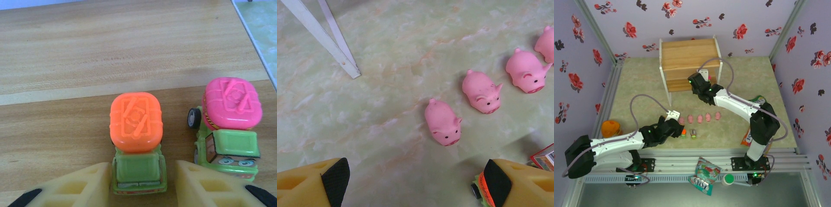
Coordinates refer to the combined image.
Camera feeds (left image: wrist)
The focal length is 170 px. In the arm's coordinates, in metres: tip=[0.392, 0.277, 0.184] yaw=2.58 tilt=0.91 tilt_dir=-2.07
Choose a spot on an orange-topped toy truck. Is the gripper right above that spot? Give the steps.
Orange-topped toy truck: pixel (137, 125)
Where the gripper would land: (142, 169)
Gap right in the picture ≈ 0.000 m
Gap up in the picture ≈ 0.015 m
Picture right, in the arm's axes = (cos(yaw), sin(yaw)) = (cos(2.58), sin(2.58)) = (-0.846, 0.533)
Picture up, in the arm's axes = (-sin(yaw), cos(yaw)) = (-0.533, -0.846)
Move = gap right × picture right + gap up × picture up = 0.000 × (-0.846, 0.533) + 0.015 × (-0.533, -0.846) = (-0.008, -0.013) m
New position = tip + move = (0.392, 0.277) + (-0.008, -0.013) = (0.384, 0.264) m
Length of the move = √((-0.008)² + (-0.013)²) = 0.015 m
Lined up (within 0.02 m)? 0.015 < 0.02, so yes
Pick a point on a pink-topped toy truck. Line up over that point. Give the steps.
Pink-topped toy truck: pixel (231, 114)
Where the gripper would land: (142, 169)
Gap right in the picture ≈ 0.044 m
Gap up in the picture ≈ 0.020 m
Picture right, in the arm's axes = (cos(yaw), sin(yaw)) = (cos(2.58), sin(2.58)) = (-0.846, 0.533)
Picture up, in the arm's axes = (-sin(yaw), cos(yaw)) = (-0.533, -0.846)
Move = gap right × picture right + gap up × picture up = 0.044 × (-0.846, 0.533) + 0.020 × (-0.533, -0.846) = (-0.048, 0.007) m
New position = tip + move = (0.392, 0.277) + (-0.048, 0.007) = (0.344, 0.284) m
Length of the move = √((-0.048)² + 0.007²) = 0.049 m
Lined up before the move (within 0.02 m)? 0.049 ≥ 0.02, so no
